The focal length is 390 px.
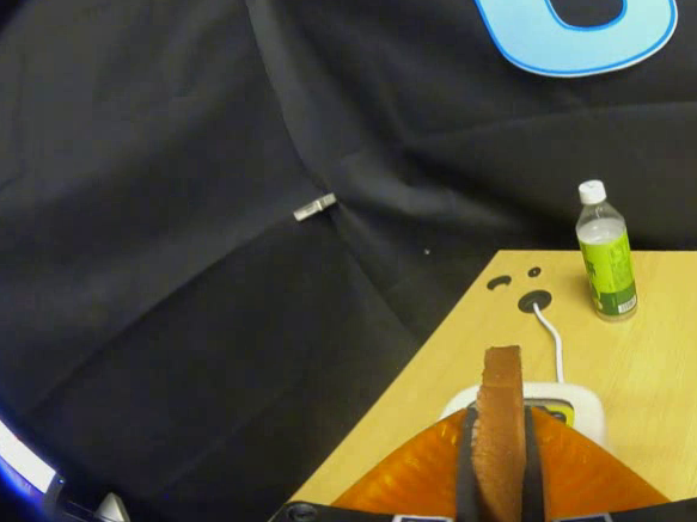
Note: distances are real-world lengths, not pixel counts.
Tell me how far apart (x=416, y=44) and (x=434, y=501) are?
71.0 cm

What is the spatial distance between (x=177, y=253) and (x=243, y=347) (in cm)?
25.0

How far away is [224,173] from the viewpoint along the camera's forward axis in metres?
0.776

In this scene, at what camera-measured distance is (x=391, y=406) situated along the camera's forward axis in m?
0.519

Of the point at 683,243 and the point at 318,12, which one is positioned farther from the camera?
the point at 318,12

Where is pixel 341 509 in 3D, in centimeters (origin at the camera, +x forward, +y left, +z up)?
(7.5, 0.9, -6.5)

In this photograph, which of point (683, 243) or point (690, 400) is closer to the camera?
point (690, 400)

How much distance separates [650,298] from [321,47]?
2.695 feet

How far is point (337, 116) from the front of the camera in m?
0.792

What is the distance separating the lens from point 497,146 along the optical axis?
608 millimetres

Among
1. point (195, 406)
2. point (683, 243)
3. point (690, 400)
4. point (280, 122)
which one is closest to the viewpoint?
point (690, 400)

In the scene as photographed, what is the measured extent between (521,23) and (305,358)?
83.8 cm

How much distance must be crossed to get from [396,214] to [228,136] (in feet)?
1.380

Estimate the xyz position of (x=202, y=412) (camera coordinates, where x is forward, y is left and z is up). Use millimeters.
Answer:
(735, 341, -345)

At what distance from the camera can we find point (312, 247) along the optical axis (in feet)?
2.867

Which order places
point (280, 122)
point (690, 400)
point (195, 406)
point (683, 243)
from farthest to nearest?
point (280, 122) > point (195, 406) > point (683, 243) > point (690, 400)

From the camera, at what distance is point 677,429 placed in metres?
0.241

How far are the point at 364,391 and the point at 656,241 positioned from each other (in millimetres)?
753

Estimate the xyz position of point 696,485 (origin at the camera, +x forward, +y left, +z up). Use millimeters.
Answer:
(181, -265, -235)

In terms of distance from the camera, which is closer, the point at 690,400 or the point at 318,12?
the point at 690,400

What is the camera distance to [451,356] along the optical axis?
54.3cm

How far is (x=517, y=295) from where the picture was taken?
1.925ft

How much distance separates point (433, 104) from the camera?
2.108 feet
